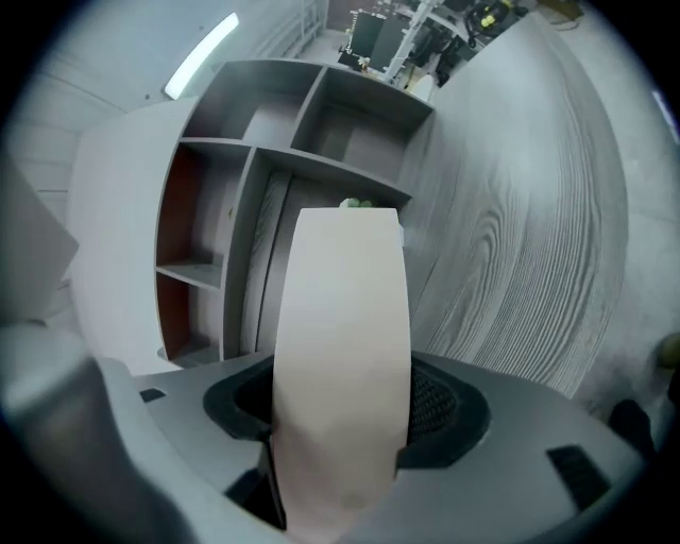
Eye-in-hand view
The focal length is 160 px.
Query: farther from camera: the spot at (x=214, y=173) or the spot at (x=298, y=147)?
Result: The spot at (x=214, y=173)
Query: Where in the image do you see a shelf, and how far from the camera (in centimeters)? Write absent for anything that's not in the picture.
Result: (x=266, y=160), 29.4 cm
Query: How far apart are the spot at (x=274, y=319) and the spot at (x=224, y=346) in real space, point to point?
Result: 16.2 cm
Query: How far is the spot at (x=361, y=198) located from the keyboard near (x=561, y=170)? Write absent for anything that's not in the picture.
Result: absent
